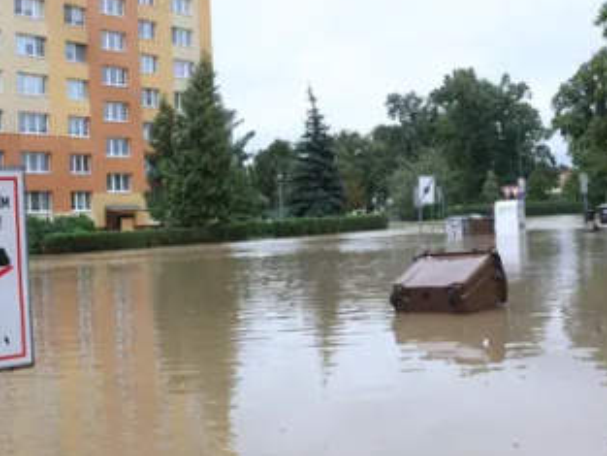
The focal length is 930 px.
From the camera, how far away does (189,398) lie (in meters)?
8.36

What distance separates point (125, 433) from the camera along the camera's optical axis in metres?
7.09

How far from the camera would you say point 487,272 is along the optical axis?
1393 centimetres

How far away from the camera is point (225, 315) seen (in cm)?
1517

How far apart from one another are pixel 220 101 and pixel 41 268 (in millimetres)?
22044

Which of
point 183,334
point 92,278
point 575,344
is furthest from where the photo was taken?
point 92,278

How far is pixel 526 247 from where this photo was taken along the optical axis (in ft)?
111

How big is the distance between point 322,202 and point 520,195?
13694 millimetres

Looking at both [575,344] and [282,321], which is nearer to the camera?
[575,344]

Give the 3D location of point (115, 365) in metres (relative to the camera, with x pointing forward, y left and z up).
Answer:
(10.33, 2.12, -1.55)

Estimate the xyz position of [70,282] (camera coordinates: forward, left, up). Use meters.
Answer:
(25.24, 6.44, -1.50)

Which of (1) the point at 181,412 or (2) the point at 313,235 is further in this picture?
(2) the point at 313,235

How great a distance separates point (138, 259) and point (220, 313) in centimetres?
2358

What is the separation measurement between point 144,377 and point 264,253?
2938 centimetres

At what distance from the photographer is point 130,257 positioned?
133 feet

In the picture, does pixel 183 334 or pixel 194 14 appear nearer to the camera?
pixel 183 334

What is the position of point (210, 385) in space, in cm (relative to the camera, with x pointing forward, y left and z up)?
(898, 91, -153)

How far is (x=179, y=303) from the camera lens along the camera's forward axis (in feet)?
57.3

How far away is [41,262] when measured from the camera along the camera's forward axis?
127 feet

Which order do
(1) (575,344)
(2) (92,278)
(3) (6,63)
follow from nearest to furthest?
(1) (575,344)
(2) (92,278)
(3) (6,63)

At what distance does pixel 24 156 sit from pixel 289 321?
4551cm

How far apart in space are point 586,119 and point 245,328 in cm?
5499

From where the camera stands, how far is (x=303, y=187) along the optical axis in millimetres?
67505
